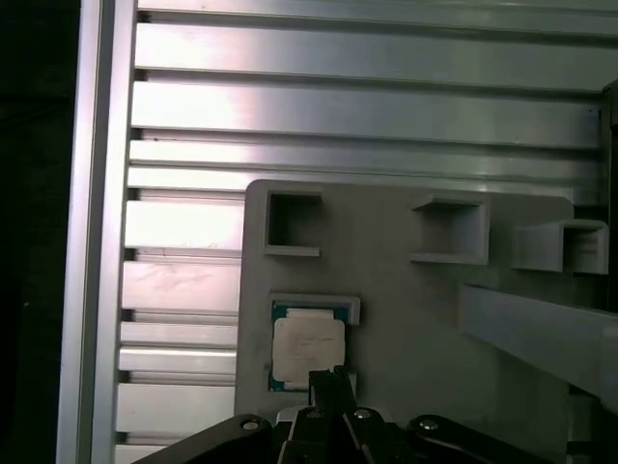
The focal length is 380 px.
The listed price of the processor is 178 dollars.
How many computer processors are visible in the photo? There is one computer processor visible.
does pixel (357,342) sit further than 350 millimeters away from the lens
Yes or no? No.
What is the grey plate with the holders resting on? A grooved metal surface
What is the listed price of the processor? 178 dollars
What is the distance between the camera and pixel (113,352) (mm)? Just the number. 248
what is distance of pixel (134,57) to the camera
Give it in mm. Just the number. 255
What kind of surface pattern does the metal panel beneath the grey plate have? Parallel horizontal grooves
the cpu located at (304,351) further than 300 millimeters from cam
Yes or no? No.
